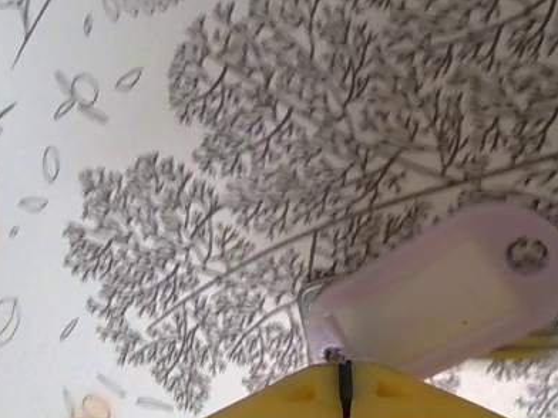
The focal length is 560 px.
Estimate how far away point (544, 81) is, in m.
0.08
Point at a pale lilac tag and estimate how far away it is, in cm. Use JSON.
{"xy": [447, 292], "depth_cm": 9.1}
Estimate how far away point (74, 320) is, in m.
0.13
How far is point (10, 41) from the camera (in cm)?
10.6
